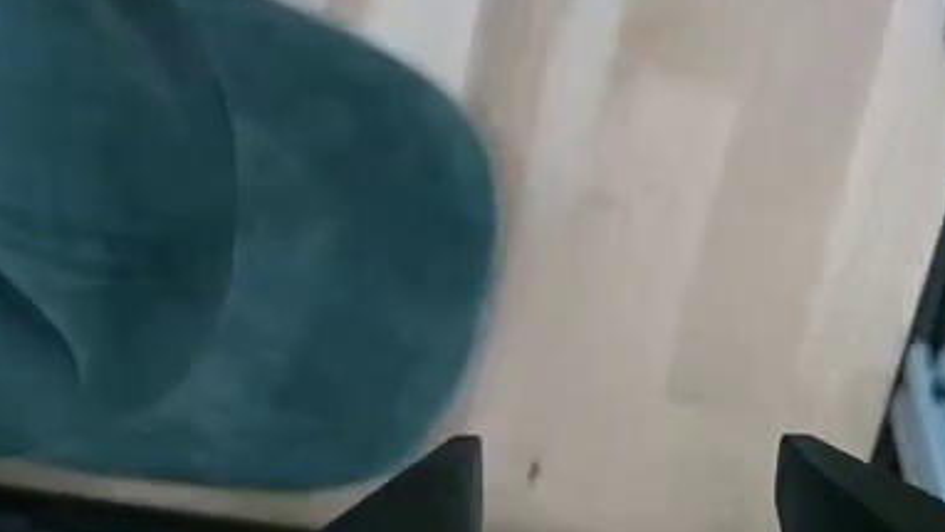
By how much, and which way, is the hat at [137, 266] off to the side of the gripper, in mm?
left: 120 mm
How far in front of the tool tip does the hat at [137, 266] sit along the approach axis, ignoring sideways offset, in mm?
105 mm
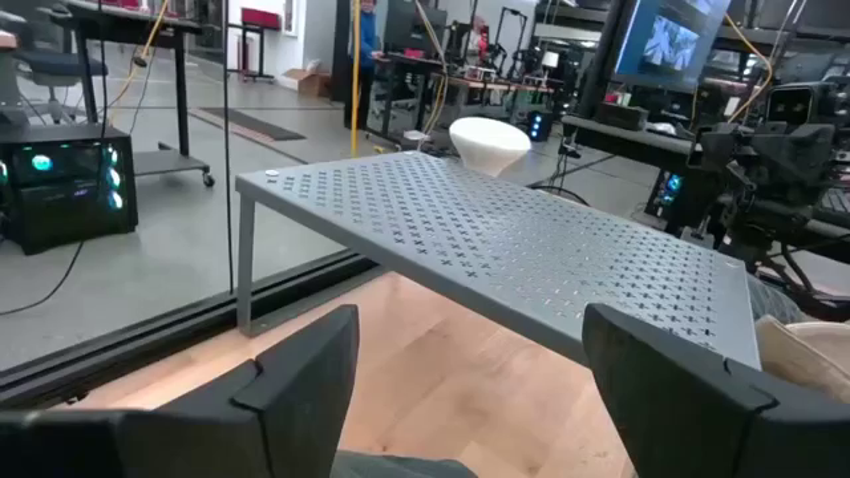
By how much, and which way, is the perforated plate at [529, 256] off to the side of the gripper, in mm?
right: 52 mm
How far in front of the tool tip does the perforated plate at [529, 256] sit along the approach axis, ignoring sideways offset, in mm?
152 mm
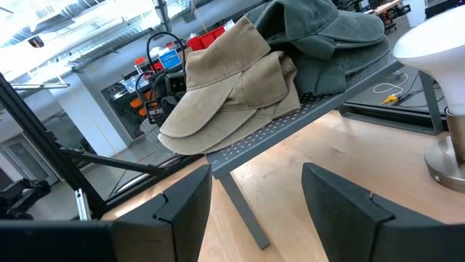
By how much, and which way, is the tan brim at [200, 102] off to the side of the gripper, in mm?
left: 57 mm
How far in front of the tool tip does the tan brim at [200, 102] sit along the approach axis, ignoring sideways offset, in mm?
231 mm
